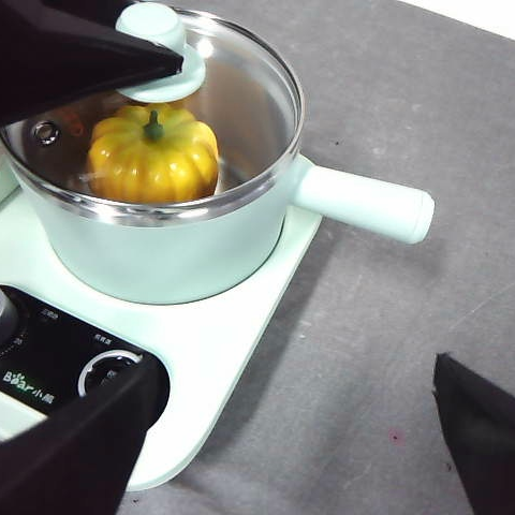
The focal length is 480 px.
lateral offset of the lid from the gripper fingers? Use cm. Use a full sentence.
To line the gripper up with the lid, it needs to move 2.8 centimetres left.

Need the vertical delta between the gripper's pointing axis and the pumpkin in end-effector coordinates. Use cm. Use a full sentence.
To bring the jaws onto the pumpkin vertically in the wrist view, the gripper should travel 2.2 centimetres up.

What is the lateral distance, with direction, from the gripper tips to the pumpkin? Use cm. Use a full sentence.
Seen from the wrist camera, the pumpkin is offset from the fingertips by 8.1 centimetres left.

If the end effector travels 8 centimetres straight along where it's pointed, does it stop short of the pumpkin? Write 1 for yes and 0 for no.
1

